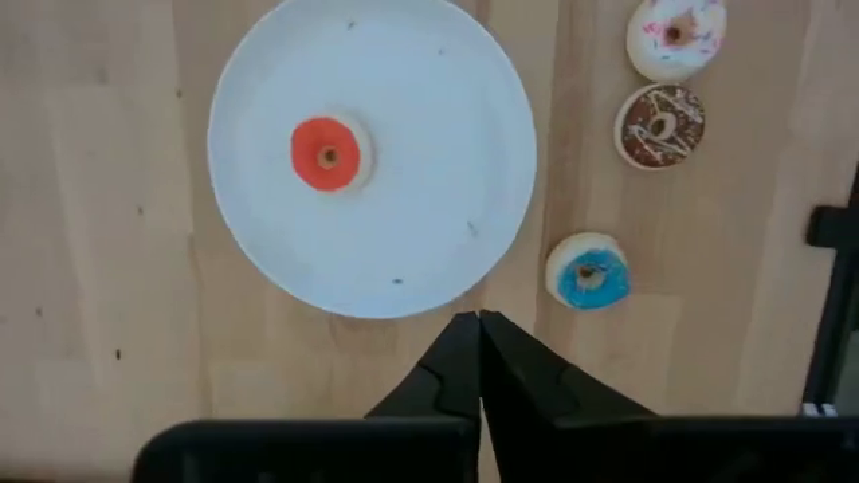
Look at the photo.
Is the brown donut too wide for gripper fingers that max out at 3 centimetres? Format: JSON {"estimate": true}
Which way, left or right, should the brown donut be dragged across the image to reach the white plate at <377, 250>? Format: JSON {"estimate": "left"}
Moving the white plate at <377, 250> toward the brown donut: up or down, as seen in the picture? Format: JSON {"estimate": "up"}
